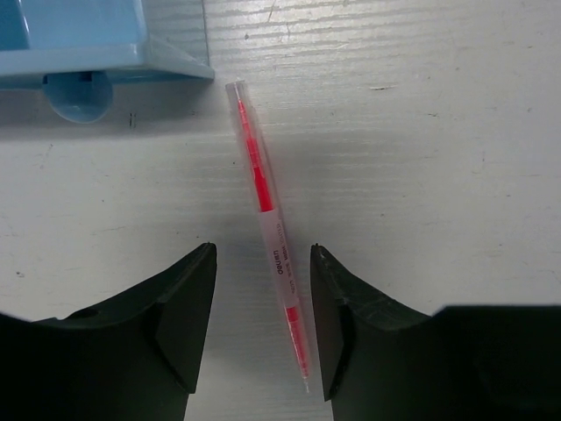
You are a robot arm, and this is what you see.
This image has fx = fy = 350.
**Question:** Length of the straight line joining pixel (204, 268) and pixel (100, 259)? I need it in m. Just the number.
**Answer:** 0.069

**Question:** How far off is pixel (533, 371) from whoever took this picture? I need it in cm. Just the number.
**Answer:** 3.0

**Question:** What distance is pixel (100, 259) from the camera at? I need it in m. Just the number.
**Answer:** 0.165

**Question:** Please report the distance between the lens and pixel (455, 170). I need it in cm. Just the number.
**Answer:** 14.8

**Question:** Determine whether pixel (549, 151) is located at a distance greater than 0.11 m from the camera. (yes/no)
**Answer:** yes

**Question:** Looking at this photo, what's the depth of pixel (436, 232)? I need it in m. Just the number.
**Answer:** 0.157

